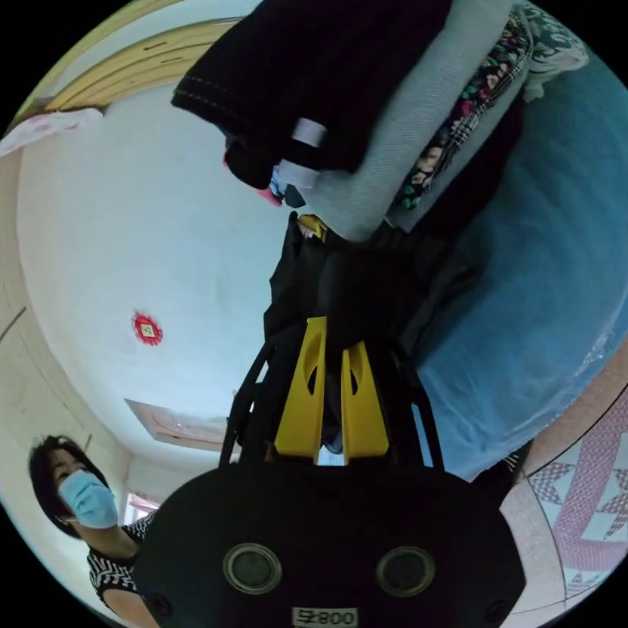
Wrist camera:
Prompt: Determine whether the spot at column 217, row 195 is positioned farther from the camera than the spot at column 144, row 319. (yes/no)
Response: no

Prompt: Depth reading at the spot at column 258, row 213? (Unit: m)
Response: about 1.07 m

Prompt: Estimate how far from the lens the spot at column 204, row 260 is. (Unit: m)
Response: about 1.19 m

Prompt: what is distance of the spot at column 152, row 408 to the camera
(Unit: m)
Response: about 2.19 m

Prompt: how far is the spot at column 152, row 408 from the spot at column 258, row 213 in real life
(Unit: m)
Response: about 2.79 m

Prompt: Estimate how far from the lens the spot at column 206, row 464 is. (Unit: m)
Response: about 3.04 m

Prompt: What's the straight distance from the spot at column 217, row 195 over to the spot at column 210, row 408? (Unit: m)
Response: about 2.07 m

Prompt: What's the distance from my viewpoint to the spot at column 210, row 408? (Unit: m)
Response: about 2.06 m

